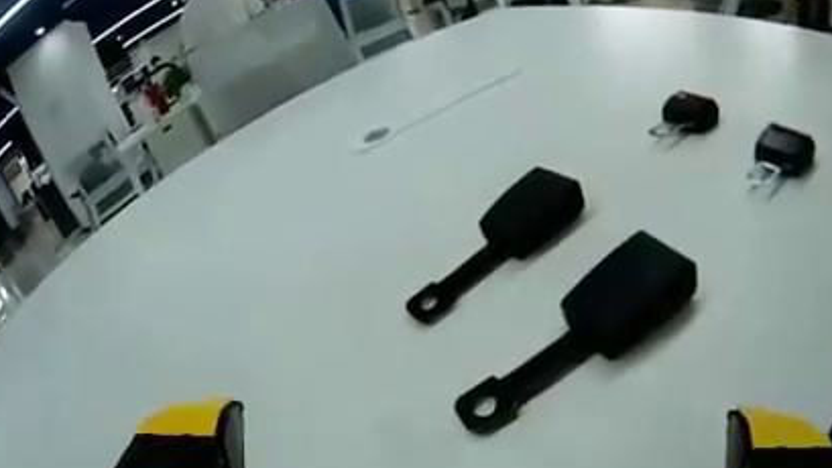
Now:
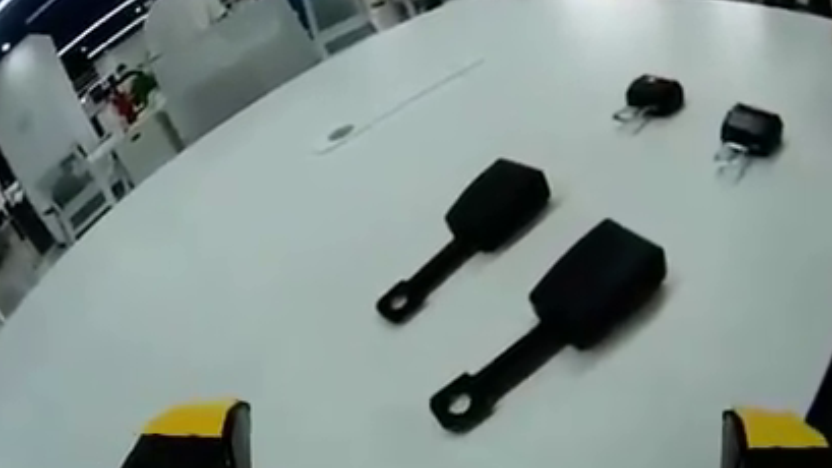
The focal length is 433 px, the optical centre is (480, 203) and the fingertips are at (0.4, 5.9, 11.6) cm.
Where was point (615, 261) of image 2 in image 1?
[647, 273]
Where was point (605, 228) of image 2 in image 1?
[638, 240]
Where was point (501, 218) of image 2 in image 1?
[535, 226]
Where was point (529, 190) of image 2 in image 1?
[564, 199]
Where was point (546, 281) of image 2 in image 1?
[577, 290]
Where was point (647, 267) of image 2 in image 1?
[678, 281]
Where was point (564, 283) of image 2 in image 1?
[595, 293]
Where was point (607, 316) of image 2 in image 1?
[637, 327]
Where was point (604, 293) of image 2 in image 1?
[634, 304]
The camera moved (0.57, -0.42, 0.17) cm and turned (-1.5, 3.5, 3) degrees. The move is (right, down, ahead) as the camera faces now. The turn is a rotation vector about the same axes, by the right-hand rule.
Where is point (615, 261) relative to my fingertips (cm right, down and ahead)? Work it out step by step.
Same point in image 1: (647, 273)
Lens distortion: too large to triangulate
Depth ≈ 23.6 cm
Right of the camera ≈ 7.6 cm
Down from the camera ≈ 3.3 cm
Offset = (right, down, depth) - fingertips = (7.6, 3.3, 23.6) - (0.4, 5.9, 11.6) = (7.2, -2.6, 12.0) cm
If I closed now, would that point be between the fingertips? no
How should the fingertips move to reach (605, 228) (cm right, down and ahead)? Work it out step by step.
Same point in image 1: (638, 240)
Lens distortion: small
Without the rotation = (638, 240) rotated by (1.5, -3.5, -3) degrees = (610, 221)
Shift in y = 221 - 228 = -7 px, too small to triangulate
Depth ≈ 25.6 cm
Right of the camera ≈ 7.6 cm
Down from the camera ≈ 1.5 cm
Offset = (right, down, depth) - fingertips = (7.6, 1.5, 25.6) - (0.4, 5.9, 11.6) = (7.2, -4.4, 14.0) cm
If I closed now, would that point be between the fingertips? no
